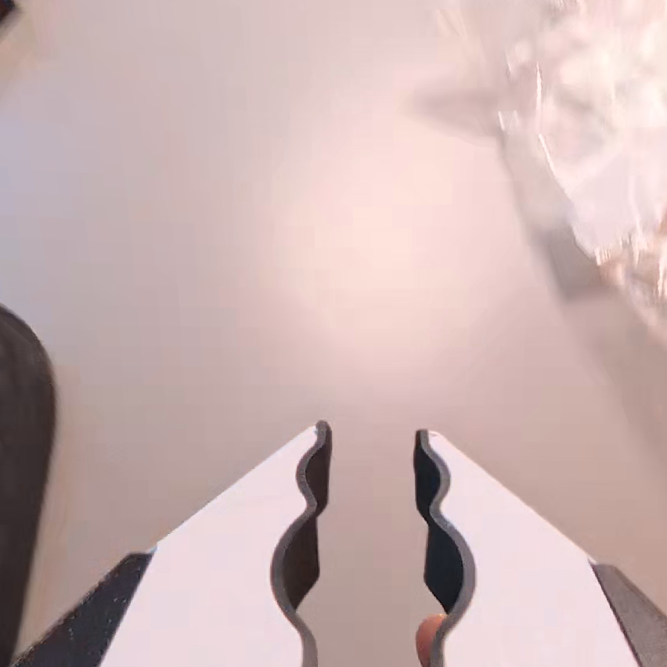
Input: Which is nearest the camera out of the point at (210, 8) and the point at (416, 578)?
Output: the point at (416, 578)
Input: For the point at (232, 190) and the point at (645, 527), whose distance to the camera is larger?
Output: the point at (232, 190)
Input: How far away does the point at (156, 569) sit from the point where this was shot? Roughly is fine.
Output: roughly 9 cm
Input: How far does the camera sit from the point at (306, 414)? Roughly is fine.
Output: roughly 26 cm
